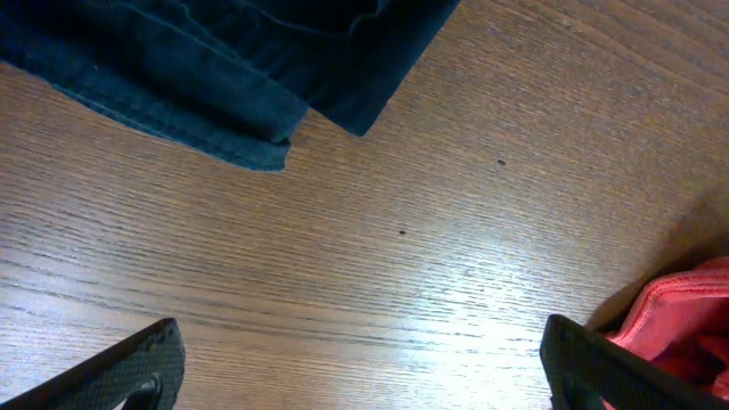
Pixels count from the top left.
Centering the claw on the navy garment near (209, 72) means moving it 4.2 cm to the left and 6.1 cm up.
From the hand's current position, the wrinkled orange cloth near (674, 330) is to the right.
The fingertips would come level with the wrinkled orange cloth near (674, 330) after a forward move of 9.5 cm.
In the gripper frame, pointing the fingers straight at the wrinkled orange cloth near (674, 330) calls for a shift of 18.6 cm to the right and 9.2 cm down.
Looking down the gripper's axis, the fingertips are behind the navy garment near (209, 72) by 3.5 cm.
